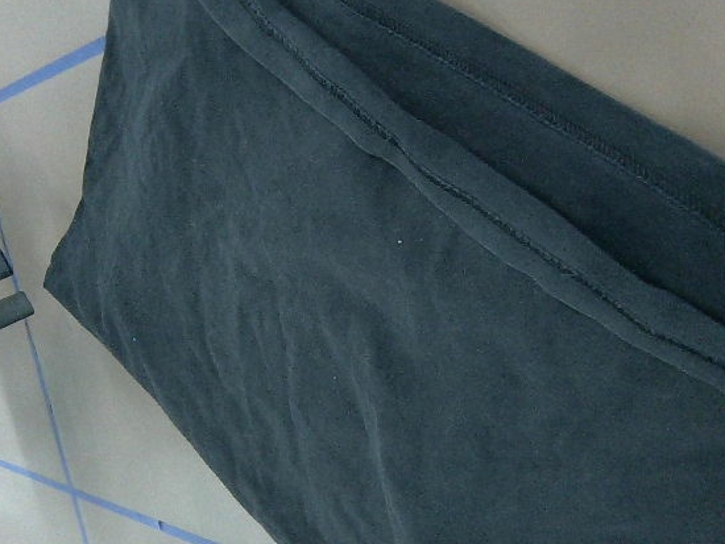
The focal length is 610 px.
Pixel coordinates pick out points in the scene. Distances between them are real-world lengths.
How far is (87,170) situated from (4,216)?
0.172m

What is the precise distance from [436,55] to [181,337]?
275mm

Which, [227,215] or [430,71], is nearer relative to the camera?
[430,71]

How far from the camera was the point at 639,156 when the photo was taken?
23.2cm

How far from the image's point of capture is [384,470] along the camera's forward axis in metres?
0.349

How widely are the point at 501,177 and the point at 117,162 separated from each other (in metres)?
0.297

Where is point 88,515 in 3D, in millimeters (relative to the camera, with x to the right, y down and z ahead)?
(-279, 249, 622)

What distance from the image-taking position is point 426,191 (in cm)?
29.2

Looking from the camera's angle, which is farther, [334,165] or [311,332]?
[311,332]

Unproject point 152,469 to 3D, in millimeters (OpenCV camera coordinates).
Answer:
(-180, 169, 522)

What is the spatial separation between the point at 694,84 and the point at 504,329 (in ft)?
0.416

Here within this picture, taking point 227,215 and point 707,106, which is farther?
point 227,215

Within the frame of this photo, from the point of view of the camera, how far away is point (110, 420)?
547mm

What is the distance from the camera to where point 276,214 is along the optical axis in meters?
0.357

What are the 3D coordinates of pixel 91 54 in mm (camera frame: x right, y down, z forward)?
(-193, -155, 432)

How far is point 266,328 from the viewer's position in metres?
0.384

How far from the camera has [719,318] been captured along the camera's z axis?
23.0 centimetres

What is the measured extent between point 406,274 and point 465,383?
2.44 inches

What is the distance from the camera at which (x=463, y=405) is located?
1.008ft

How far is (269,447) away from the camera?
1.342 ft

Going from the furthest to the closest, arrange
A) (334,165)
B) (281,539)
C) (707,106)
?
1. (281,539)
2. (334,165)
3. (707,106)

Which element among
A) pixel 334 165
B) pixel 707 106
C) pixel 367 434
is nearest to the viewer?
pixel 707 106

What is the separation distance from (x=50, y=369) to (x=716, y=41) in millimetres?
603
